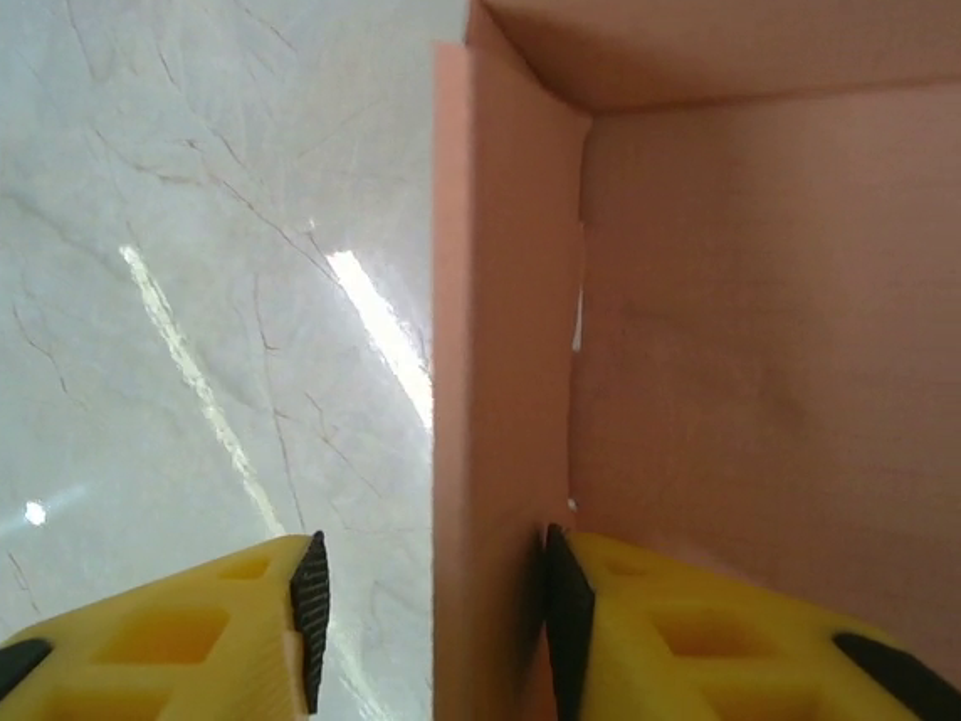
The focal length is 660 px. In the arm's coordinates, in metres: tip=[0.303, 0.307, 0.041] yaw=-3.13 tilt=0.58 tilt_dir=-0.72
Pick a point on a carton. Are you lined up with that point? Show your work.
Carton: pixel (703, 115)
Where the gripper would land: (508, 498)
Gap right in the picture ≈ 0.032 m
Gap up in the picture ≈ 0.064 m
Picture right, in the arm's axes = (cos(yaw), sin(yaw)) = (cos(-3.13), sin(-3.13)) = (-1.000, -0.012)
Picture up, in the arm's axes = (-sin(yaw), cos(yaw)) = (0.012, -1.000)
Move = gap right · picture right + gap up · picture up = 0.032 · (-1.000, -0.012) + 0.064 · (0.012, -1.000) = (-0.031, -0.064) m
New position = tip + move = (0.303, 0.307) + (-0.031, -0.064) = (0.272, 0.243) m
Length of the move = √((-0.031)² + (-0.064)²) = 0.071 m
Lined up (within 0.02 m)? 0.071 ≥ 0.02, so no
